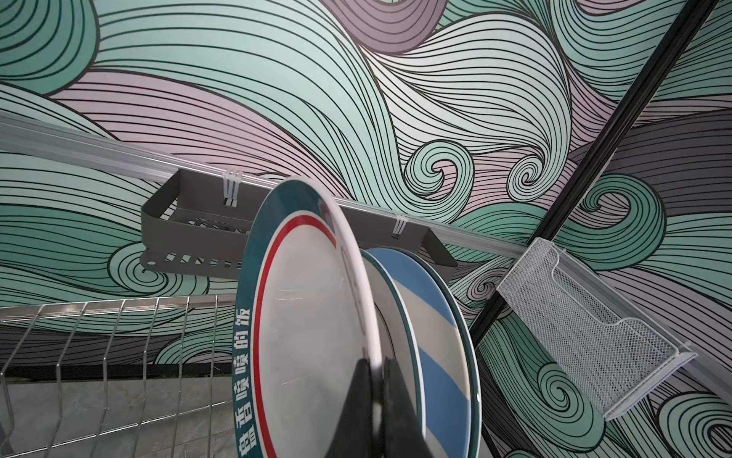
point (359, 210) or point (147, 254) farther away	point (359, 210)
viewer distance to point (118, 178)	0.352 meters
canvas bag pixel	not visible
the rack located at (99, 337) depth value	0.451 meters
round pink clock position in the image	not in this picture
